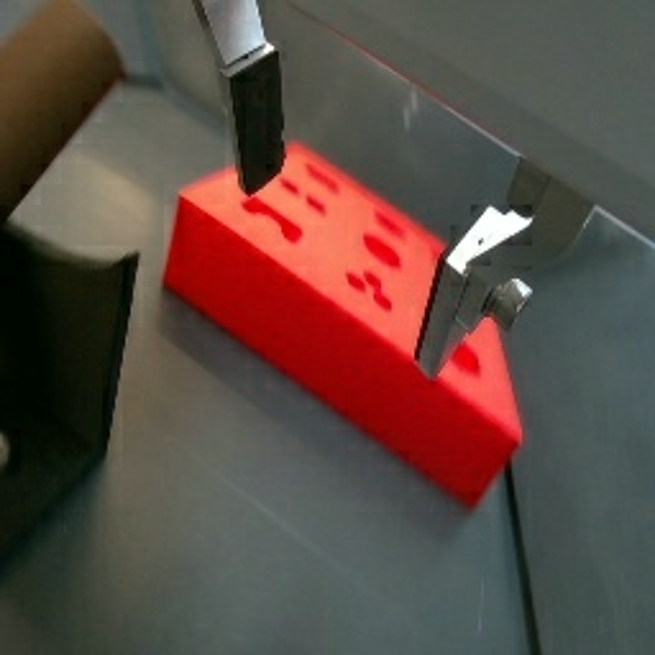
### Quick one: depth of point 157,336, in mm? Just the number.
228

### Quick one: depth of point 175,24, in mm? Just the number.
526

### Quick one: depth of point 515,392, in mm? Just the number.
357

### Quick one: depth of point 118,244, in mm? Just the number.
268

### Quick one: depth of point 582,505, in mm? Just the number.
241

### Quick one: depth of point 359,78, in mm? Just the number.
503

